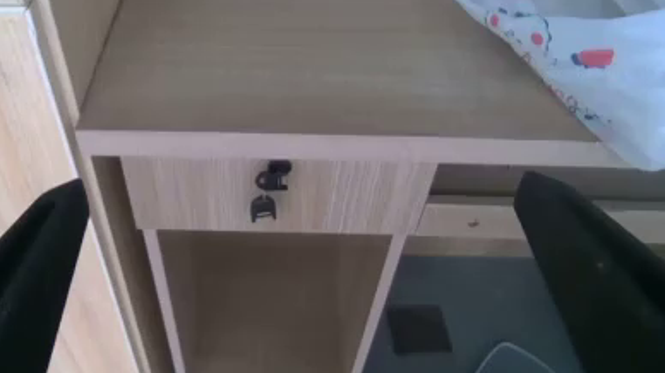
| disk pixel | No disk visible |
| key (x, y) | [264, 206] |
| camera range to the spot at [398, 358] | 113.0 cm |
